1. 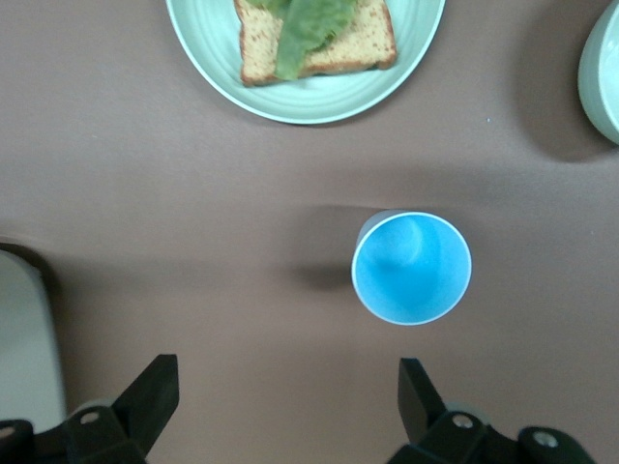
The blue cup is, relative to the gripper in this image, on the right.
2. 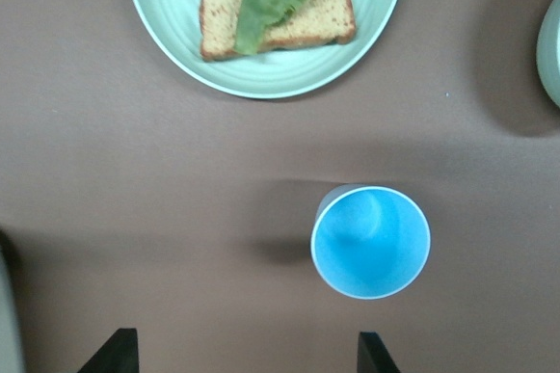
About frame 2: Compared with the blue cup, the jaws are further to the left in the image.
